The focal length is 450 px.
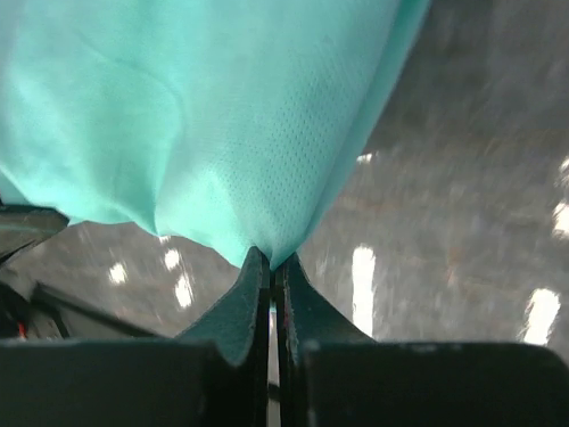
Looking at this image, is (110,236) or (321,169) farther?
(110,236)

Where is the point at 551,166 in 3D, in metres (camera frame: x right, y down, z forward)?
(0.096, -0.017, 0.159)

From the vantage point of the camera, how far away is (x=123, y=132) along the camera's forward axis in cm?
20.1

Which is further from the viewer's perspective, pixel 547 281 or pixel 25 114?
pixel 25 114

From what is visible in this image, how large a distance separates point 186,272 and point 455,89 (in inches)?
8.42

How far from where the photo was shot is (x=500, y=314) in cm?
20.3

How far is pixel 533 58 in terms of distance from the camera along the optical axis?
0.144 metres

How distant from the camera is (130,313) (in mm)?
380

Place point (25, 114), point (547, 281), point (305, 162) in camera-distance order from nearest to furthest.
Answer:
point (305, 162) < point (547, 281) < point (25, 114)

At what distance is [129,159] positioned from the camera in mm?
205

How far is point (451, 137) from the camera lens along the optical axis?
0.171 m

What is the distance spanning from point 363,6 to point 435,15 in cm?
4.5

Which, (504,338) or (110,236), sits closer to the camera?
(504,338)

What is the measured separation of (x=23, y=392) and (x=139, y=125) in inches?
7.10

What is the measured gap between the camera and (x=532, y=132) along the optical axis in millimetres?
156

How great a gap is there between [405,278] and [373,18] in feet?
0.437

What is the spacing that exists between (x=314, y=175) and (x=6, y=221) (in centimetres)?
17.0

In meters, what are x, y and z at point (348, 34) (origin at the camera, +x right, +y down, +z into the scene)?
(0.018, -0.050, 0.122)

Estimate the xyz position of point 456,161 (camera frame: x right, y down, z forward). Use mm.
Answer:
(68, -21, 175)

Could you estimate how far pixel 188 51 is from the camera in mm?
171

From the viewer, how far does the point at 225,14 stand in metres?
0.153

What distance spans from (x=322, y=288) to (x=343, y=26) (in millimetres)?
159

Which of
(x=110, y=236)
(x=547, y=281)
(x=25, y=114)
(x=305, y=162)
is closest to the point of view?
(x=305, y=162)
